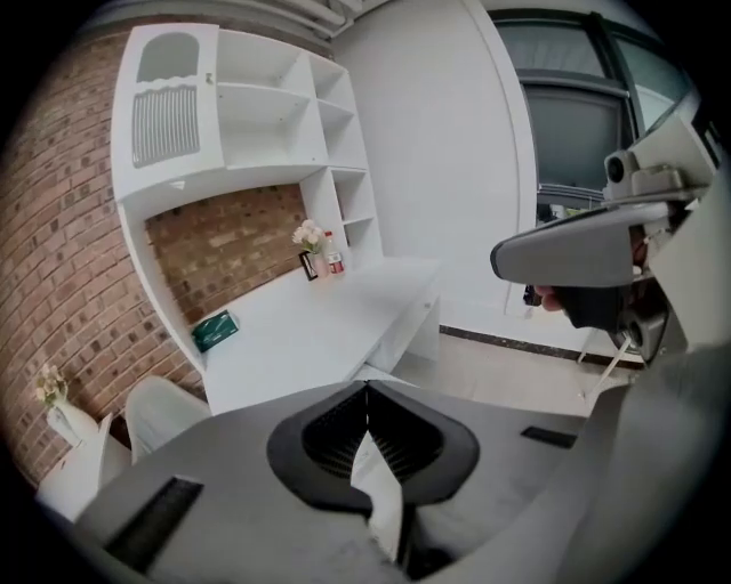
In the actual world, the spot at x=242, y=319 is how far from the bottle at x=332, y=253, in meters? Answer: 0.486 m
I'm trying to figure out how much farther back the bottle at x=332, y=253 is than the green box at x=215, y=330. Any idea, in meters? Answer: 0.284 m
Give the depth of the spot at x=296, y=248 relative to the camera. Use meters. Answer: 0.904 m
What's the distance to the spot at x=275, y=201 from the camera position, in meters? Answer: 0.763 m
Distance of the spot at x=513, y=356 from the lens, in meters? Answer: 0.967 m
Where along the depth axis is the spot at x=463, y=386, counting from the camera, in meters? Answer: 0.916 m
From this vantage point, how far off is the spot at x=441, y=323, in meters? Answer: 1.324 m
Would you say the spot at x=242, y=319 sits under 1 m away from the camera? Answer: yes
